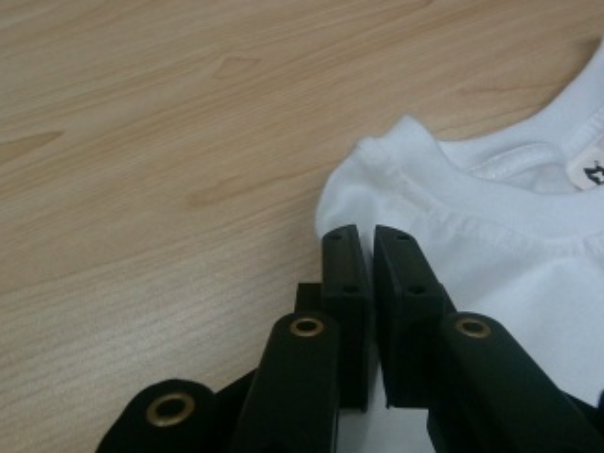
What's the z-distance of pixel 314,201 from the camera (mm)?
141 millimeters, roughly.
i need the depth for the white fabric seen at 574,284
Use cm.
Maybe 10.5 centimeters.
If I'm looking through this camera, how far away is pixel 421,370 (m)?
Maybe 0.074 meters.
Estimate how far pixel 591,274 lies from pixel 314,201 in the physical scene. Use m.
About 0.085 meters apart.
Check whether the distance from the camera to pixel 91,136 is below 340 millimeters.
Yes
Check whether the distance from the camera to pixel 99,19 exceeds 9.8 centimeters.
Yes
